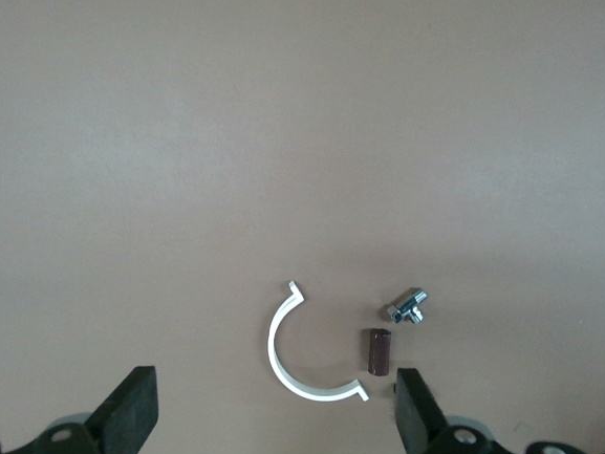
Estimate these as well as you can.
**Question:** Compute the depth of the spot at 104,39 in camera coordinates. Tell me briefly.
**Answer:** Measured from the camera, the spot at 104,39 is 21.4 inches away.

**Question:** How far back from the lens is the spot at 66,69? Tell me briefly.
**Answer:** The depth of the spot at 66,69 is 21.4 inches.

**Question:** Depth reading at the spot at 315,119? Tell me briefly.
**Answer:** Looking through the camera, the spot at 315,119 is about 22.2 inches away.

